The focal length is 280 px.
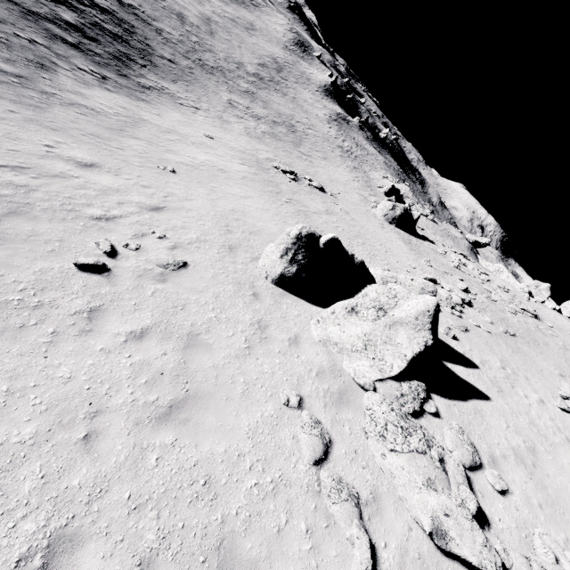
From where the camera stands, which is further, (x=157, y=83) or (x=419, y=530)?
(x=157, y=83)

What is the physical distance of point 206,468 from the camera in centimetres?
506

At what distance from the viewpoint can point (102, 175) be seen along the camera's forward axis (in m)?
11.4

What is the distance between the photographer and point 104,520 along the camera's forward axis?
407cm

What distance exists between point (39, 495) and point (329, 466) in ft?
16.0

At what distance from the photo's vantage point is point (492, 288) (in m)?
23.2

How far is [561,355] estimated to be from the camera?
16125mm

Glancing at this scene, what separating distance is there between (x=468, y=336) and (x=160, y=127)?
74.3ft

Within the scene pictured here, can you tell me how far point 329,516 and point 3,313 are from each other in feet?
24.3

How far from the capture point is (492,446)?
8078 millimetres

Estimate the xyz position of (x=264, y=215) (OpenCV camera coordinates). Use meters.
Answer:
(-1.15, -3.80, 15.68)

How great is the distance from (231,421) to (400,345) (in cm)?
571

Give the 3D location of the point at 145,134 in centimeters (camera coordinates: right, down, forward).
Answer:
(-847, -918, 1733)

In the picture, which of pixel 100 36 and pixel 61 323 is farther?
pixel 100 36

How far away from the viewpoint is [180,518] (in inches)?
173

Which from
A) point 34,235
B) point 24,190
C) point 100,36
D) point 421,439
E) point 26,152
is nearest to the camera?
point 421,439

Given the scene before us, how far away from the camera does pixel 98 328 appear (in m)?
6.31

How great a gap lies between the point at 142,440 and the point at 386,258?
17186 millimetres

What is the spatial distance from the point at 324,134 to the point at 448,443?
63.1 metres

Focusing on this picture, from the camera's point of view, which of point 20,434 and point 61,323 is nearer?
point 20,434

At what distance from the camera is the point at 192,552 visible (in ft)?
13.7

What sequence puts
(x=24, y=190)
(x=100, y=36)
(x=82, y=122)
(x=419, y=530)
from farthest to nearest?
(x=100, y=36) → (x=82, y=122) → (x=24, y=190) → (x=419, y=530)

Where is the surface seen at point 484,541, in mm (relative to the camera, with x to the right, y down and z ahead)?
(3837, 4913, 5469)
